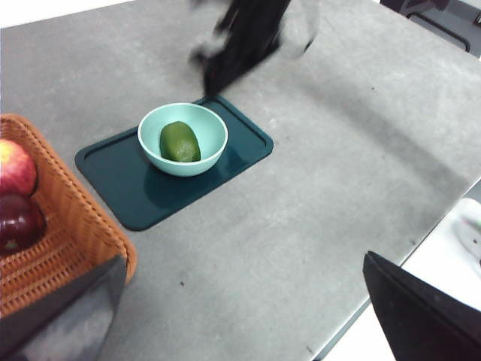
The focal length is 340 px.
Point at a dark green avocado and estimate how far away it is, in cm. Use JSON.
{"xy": [181, 141], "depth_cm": 46.8}
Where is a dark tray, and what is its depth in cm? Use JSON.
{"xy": [240, 150], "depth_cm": 54.0}
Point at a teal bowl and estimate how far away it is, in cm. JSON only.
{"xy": [216, 136], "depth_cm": 50.0}
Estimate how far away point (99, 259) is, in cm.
37.6
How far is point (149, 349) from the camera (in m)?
0.351
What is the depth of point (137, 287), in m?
0.387
